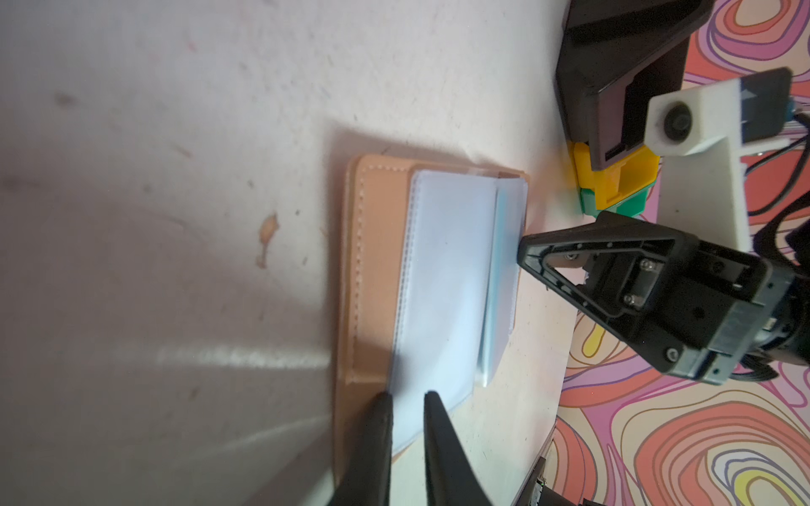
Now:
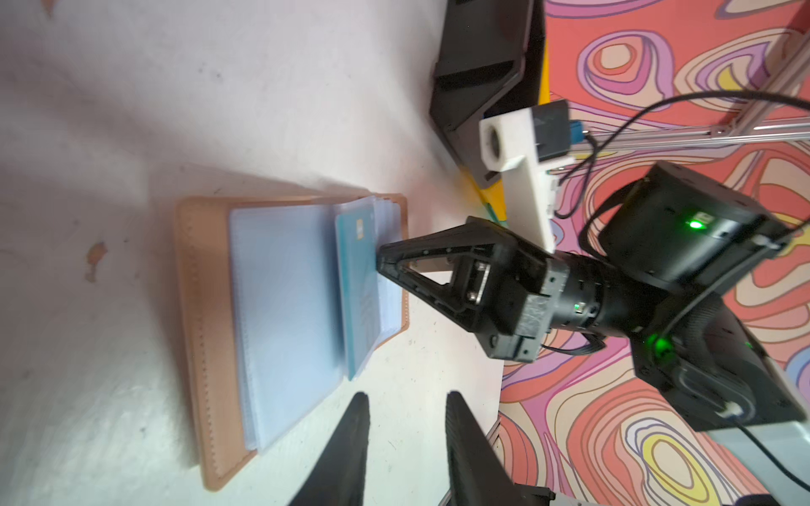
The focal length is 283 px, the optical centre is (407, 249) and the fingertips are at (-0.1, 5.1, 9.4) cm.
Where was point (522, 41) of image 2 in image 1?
out of view
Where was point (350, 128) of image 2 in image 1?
[500, 82]
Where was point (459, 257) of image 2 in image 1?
[611, 254]
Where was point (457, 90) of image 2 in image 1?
[596, 43]
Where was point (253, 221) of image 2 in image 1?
[435, 186]
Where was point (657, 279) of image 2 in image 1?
out of view
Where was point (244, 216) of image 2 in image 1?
[426, 180]
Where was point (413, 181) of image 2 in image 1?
[534, 157]
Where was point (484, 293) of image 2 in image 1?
[650, 298]
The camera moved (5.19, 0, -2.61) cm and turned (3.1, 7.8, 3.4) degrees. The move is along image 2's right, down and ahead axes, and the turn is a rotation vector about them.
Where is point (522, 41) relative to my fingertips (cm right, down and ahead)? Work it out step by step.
In image 1: out of view, so can't triangulate
Estimated depth ≈ 21.2 cm
Right of the camera ≈ 8.6 cm
Down from the camera ≈ -14.6 cm
From the fingertips = (right, down, depth) - fingertips = (8.6, -14.6, 21.2) - (-0.1, 5.1, 9.4) = (8.7, -19.7, 11.8) cm
Would closing now pinch that exact spot? no
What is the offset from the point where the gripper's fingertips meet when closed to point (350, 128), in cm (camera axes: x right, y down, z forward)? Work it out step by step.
In image 1: (500, 82)
Lens distortion: small
Corrected for the turn = (500, 82) rotated by (-3.1, -7.8, -3.4) degrees = (448, 103)
Disparity in x = 448 - 350 = 98 px
Pixels from centre = 448 - 407 = 41 px
Depth = (focal length * move right - pixels from centre * move ahead) / disparity = (283 * 5.19 - 41 * (-2.61)) / 98 = (1468.77 - (-107.01)) / 98 = 1575.78 / 98 = 16.1 cm
Right of the camera ≈ -3.2 cm
Down from the camera ≈ -6.4 cm
From the fingertips = (right, down, depth) - fingertips = (-3.2, -6.4, 16.1) - (-0.1, 5.1, 9.4) = (-3.1, -11.5, 6.7) cm
Would closing now pinch that exact spot? no
